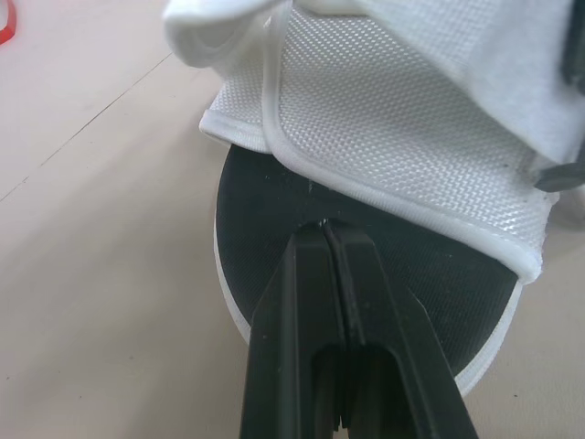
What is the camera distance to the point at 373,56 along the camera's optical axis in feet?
0.317

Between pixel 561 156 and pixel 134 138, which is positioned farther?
pixel 134 138

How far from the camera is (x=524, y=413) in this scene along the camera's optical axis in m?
0.093

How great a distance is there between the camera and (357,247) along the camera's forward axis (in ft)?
0.230

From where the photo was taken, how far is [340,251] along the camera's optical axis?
0.069 m

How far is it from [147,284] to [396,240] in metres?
0.093

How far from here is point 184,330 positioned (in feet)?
0.392

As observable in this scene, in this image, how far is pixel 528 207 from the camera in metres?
0.089

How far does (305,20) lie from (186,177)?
9.5cm

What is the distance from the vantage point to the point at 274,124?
0.108 meters

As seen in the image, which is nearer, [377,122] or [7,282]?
[377,122]

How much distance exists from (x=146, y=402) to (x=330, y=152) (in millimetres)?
92

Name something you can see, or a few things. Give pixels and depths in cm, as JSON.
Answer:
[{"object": "stiffer sole", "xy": [266, 209], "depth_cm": 11.0}]

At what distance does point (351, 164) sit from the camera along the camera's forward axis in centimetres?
9.6

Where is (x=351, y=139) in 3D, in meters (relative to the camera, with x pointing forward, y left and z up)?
(0.099, -0.015, 0.021)

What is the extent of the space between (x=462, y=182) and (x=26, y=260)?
174mm

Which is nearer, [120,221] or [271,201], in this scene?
[271,201]

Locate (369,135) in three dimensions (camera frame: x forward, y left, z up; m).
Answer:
(0.097, -0.020, 0.022)
